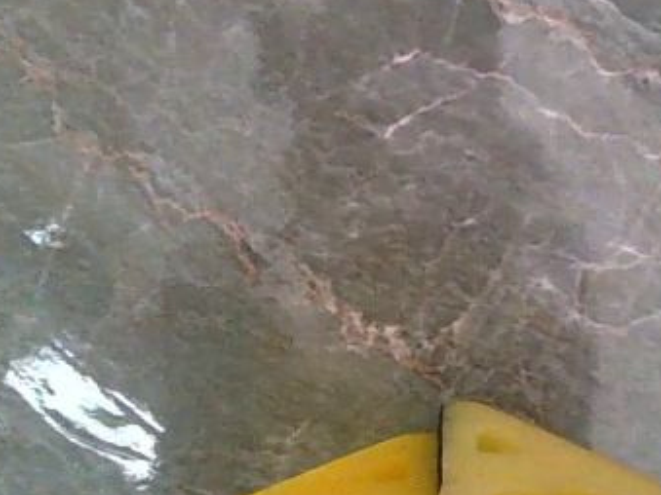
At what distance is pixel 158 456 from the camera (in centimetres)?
10.0

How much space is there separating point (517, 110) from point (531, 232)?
0.01 metres

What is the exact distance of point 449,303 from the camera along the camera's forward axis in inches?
3.68

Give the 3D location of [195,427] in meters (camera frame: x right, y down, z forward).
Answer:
(-0.016, 0.022, 0.099)

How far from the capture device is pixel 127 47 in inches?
3.49

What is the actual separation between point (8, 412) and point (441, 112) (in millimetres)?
63

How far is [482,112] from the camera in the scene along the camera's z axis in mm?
88

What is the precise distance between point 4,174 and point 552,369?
2.72 inches

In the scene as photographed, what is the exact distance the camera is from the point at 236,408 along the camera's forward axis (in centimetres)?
9.8

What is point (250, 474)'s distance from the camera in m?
0.10

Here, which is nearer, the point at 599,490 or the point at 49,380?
the point at 599,490

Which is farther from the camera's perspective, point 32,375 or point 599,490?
point 32,375

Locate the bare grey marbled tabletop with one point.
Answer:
(461,84)

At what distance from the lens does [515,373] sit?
0.10 metres

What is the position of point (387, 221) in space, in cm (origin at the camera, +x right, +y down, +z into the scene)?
(0.7, -0.3, 9.1)

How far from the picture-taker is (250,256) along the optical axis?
3.68 inches

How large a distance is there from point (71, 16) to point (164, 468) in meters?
0.06
